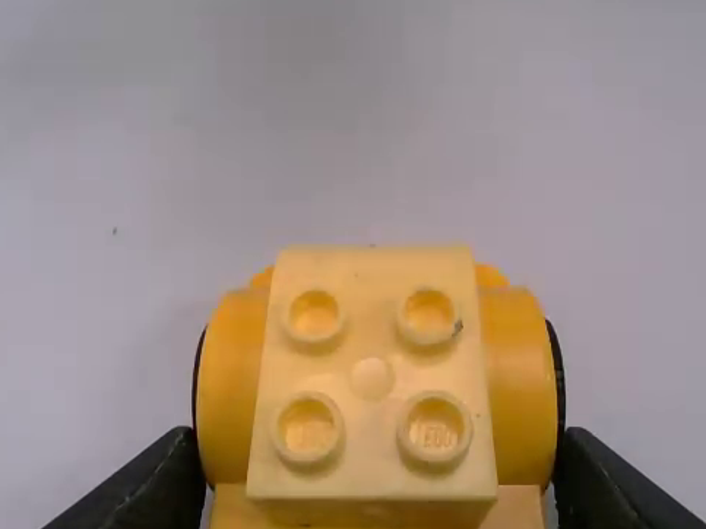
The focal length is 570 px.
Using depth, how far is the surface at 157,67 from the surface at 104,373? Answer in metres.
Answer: 0.104
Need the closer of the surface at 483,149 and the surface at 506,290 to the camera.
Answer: surface at 506,290
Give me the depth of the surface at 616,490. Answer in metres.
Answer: 0.077
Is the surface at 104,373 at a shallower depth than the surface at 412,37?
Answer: yes
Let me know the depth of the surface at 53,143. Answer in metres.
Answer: 0.165
